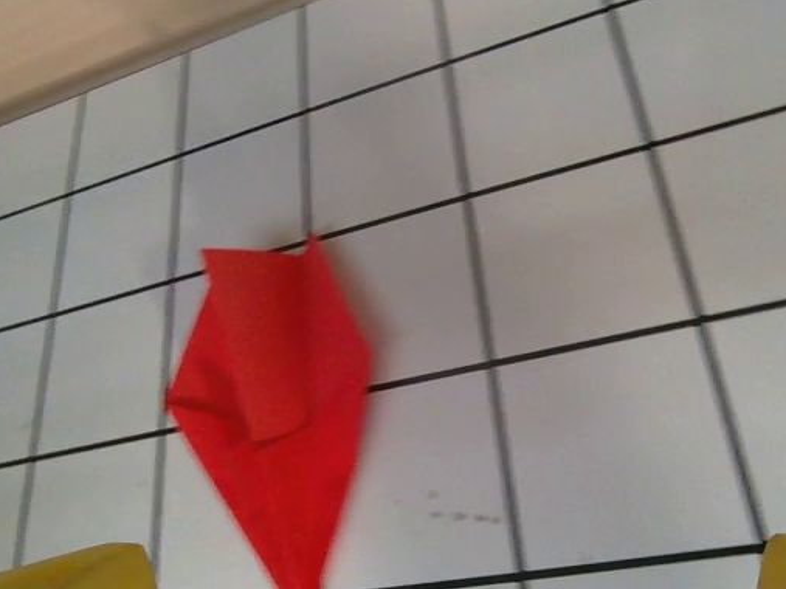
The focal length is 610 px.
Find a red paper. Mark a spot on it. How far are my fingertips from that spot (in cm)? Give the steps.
Where the fingertips would meet: pixel (453, 573), depth: about 9.3 cm
Red paper: pixel (270, 388), depth: about 31.0 cm
Forward = object depth - fingertip depth = 31.0 - 9.3 = 21.7 cm
Right of the fingertips: about -8.8 cm
Down from the fingertips: about -1.4 cm
Straight-line distance = sqrt(forward^2 + right^2 + down^2) = sqrt(21.7^2 + (-8.8)^2 + (-1.4)^2) = 23.5 cm
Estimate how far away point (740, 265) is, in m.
0.283
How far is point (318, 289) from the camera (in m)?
0.339
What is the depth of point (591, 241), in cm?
31.1
